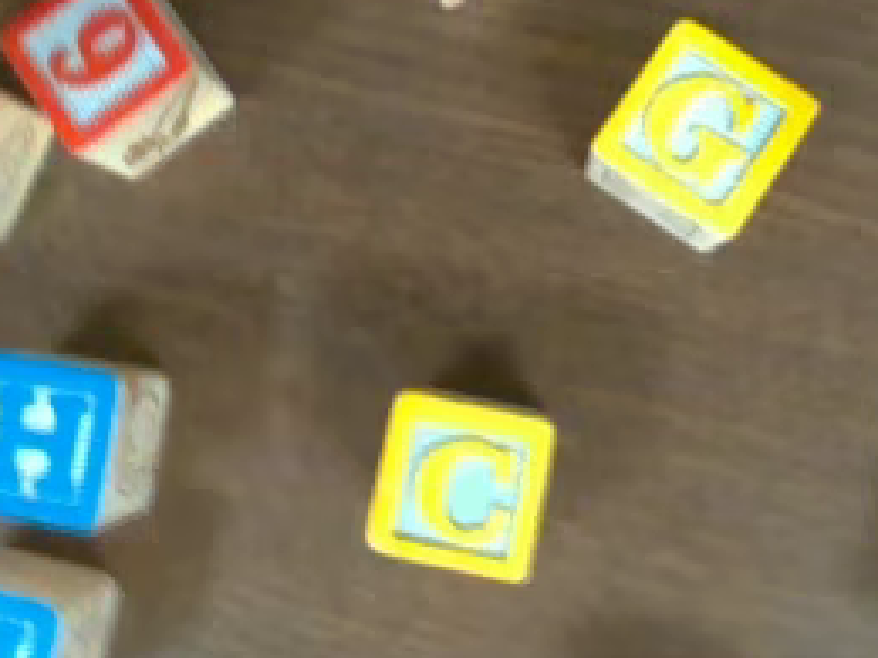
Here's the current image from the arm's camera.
Prompt: Not the length, the width: how wide is the yellow-faced cube at <471, 450>?
Response: I'd put it at 0.031 metres.

Prompt: What depth does the camera see the yellow-faced cube at <471, 450> at?
Response: Around 0.201 metres.

